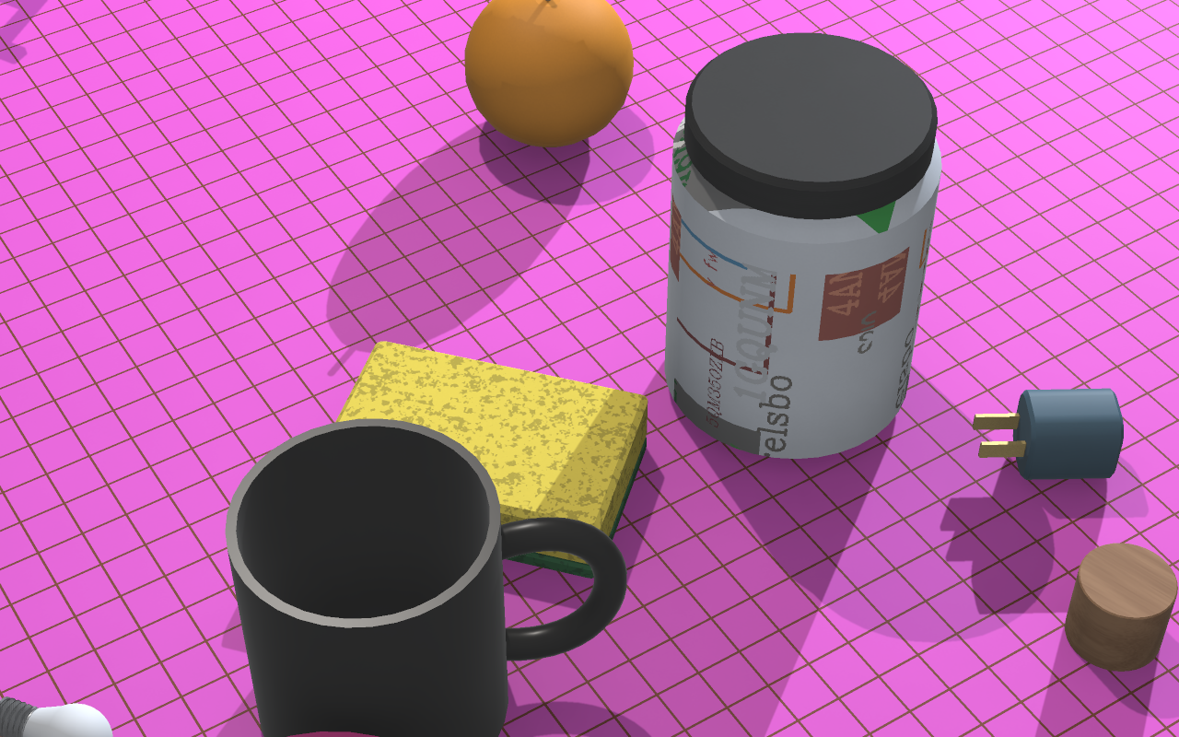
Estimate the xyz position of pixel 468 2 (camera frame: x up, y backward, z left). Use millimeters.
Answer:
(157, -906, 52)

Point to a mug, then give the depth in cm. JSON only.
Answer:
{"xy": [387, 555], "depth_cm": 65.6}

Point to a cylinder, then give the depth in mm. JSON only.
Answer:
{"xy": [1120, 606], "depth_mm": 642}

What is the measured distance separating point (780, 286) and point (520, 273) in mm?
155

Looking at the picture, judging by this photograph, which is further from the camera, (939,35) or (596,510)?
(939,35)

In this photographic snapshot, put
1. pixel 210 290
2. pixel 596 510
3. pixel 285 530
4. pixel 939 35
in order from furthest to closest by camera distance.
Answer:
pixel 939 35 → pixel 210 290 → pixel 596 510 → pixel 285 530

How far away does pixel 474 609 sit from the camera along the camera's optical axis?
58.4cm

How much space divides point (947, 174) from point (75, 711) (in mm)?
398

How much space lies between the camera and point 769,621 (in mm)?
672

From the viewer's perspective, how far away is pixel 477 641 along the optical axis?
1.951ft

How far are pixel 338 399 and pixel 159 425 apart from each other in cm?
6.2

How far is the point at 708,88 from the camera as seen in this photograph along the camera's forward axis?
66.4 cm

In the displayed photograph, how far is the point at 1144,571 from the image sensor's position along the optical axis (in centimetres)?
65.1

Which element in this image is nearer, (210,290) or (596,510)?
(596,510)

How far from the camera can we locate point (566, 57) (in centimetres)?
79.4

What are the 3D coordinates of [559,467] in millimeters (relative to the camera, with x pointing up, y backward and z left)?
(-32, -683, 10)

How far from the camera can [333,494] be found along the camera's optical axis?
24.88 inches

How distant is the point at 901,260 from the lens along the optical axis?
2.175 ft

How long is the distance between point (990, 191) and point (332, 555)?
31.6 cm
